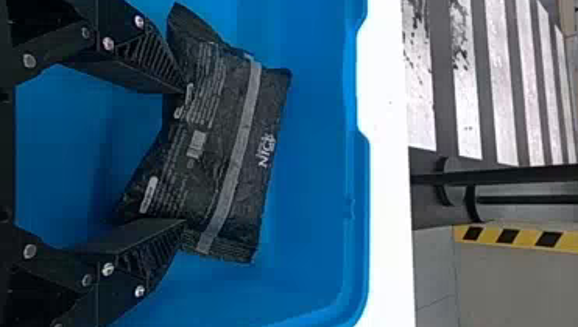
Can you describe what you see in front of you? My black gripper fingers reach in from the left around a dark, crinkled packet lying in a plastic bin. To the right of the bin is a white strip, and beyond it are pale slats, a dark bar and a strip of hazard-striped tape.
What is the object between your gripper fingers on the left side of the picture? It is a dark packet with pale printed text and a lighter stripe across it.
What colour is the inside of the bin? The inside of the bin is bright blue.
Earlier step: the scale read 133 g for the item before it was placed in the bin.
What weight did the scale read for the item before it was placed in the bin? 133 g
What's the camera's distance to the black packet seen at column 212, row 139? 0.6 ft
